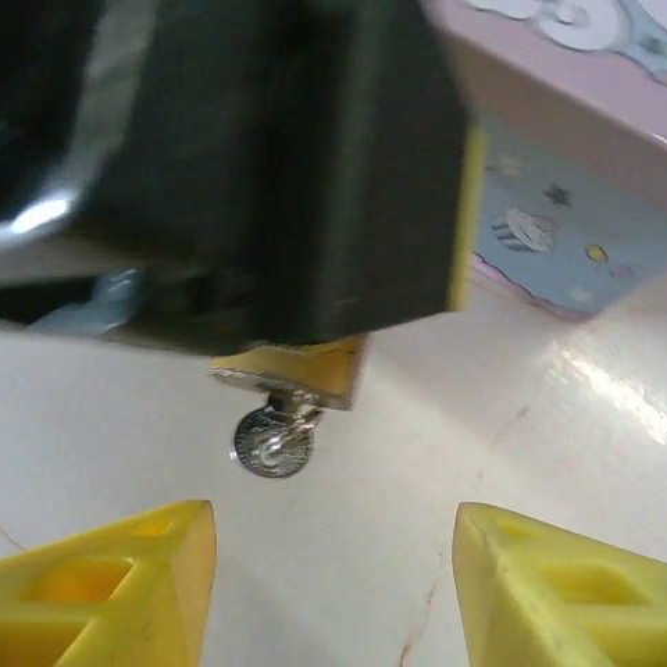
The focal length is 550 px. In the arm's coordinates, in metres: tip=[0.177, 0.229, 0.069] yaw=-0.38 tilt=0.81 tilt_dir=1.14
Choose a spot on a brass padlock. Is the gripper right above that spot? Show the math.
Brass padlock: pixel (298, 373)
Where the gripper would land: (321, 528)
Gap right in the picture: about -0.008 m
Gap up in the picture: about 0.028 m
Picture right, in the arm's axes = (cos(yaw), sin(yaw)) = (cos(-0.38), sin(-0.38)) = (0.929, -0.371)
Picture up, in the arm's axes = (-sin(yaw), cos(yaw)) = (0.371, 0.929)
Move = gap right * picture right + gap up * picture up = -0.008 * (0.929, -0.371) + 0.028 * (0.371, 0.929) = (0.003, 0.029) m
Target = tip + move = (0.177, 0.229) + (0.003, 0.029) = (0.180, 0.258) m
Length of the move = sqrt(0.003^2 + 0.029^2) = 0.029 m
Lined up (within 0.02 m)? 0.029 >= 0.02, so no
